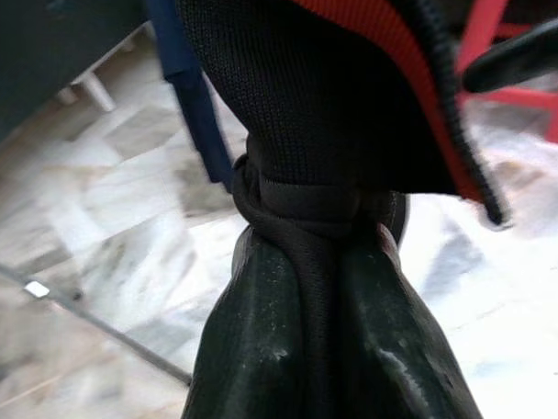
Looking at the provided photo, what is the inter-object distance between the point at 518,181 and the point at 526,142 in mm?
146

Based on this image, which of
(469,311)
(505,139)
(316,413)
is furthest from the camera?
(505,139)

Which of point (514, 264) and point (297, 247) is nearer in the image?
point (297, 247)

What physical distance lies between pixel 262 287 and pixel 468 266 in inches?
36.26

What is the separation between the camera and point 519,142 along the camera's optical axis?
1.04m

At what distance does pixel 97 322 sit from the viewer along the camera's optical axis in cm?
72.1

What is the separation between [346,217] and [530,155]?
116.1 cm

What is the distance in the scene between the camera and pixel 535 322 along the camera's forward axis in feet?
2.54

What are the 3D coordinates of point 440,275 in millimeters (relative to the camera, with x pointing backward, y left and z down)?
(-857, -373, 153)

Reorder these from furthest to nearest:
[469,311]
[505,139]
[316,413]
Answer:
1. [505,139]
2. [469,311]
3. [316,413]

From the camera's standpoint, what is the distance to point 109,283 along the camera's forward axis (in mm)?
1007

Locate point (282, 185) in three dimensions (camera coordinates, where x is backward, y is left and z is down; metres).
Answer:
(-0.069, -0.001, -0.004)

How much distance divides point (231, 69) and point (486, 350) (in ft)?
2.88

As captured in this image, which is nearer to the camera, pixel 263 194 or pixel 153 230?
pixel 263 194

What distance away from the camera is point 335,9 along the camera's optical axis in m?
0.05

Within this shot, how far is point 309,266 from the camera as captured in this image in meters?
0.07

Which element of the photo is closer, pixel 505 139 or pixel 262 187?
pixel 262 187

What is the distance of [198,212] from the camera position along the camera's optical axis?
1094 millimetres

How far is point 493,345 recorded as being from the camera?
76.0 cm

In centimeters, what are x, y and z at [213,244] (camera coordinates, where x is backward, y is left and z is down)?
(-101.8, 18.0, 9.7)

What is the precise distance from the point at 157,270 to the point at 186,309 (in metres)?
0.15

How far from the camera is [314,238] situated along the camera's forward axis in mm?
69

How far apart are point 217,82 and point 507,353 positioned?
89.2 centimetres
